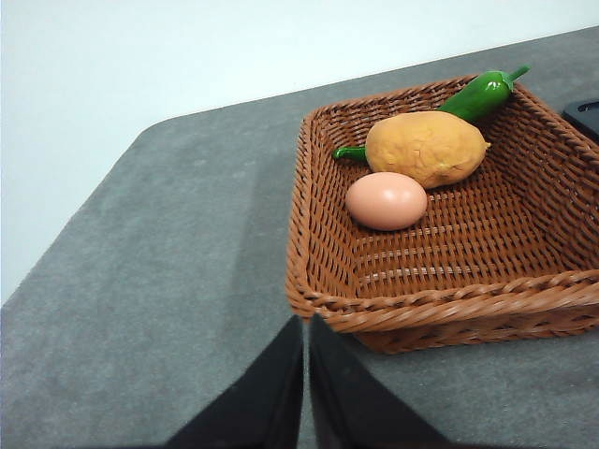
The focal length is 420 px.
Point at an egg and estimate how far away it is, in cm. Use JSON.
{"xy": [386, 200], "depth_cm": 30.0}
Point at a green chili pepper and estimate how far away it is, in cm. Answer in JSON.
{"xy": [484, 94], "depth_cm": 35.7}
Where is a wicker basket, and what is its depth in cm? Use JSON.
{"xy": [328, 282], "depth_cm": 25.0}
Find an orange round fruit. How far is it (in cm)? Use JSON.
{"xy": [426, 149], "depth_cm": 32.1}
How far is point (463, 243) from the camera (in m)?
0.29
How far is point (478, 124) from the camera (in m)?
0.39
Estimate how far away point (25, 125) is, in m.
0.72
